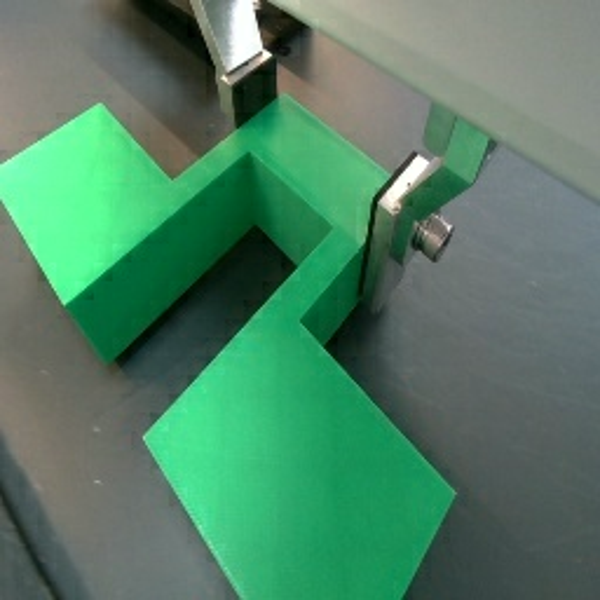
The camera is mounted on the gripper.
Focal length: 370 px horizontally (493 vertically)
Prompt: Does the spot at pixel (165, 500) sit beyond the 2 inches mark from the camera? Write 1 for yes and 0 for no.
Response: 1

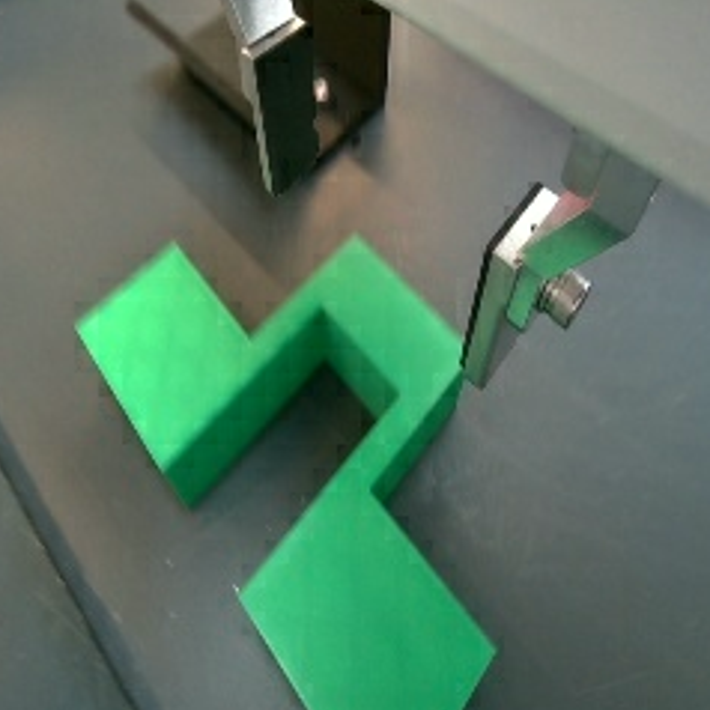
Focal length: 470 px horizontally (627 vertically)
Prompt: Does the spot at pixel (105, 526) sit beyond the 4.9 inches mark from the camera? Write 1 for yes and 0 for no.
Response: 1

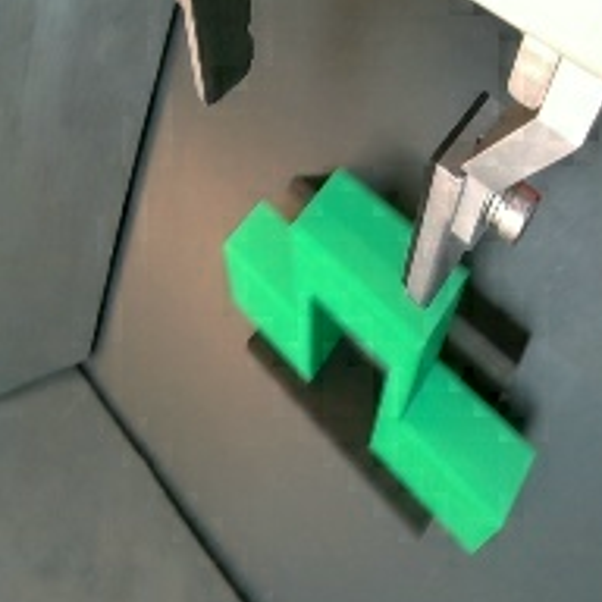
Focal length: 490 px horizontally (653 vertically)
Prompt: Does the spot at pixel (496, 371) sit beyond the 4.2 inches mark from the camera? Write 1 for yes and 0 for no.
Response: 1

